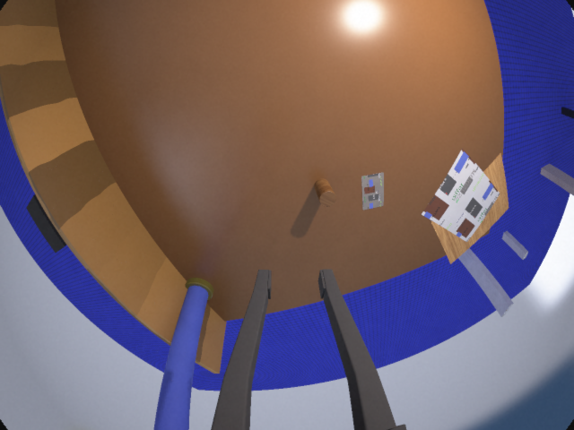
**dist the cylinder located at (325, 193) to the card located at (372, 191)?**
143 mm

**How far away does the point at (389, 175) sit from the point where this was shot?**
447 mm

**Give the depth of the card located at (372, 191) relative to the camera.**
465 mm

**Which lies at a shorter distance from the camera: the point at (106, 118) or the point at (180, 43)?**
the point at (180, 43)

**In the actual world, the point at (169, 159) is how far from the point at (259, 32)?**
308 mm

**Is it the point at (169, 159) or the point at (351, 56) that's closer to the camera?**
the point at (351, 56)

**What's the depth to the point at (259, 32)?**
290 mm

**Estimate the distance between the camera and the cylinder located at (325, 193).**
393 mm

